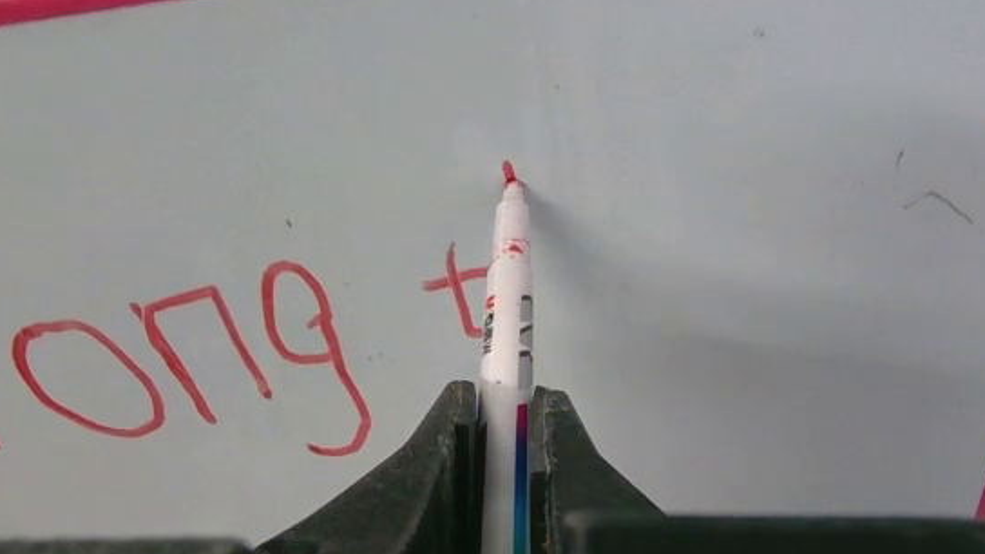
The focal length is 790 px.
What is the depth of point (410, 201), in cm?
18.8
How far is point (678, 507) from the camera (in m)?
0.266
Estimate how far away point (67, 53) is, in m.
0.158
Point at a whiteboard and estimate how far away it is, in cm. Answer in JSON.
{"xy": [793, 76], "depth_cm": 18.2}
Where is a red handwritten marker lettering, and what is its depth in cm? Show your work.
Location: (26, 337)
Endpoints: (31, 325), (141, 435)
Size in the image = √((141 − 31)² + (435 − 325)²) = 156 px
True size ≈ 4.1 cm
Depth = focal length × true size / size in the image = 790 × 4.1 / 156 = 20.8 cm
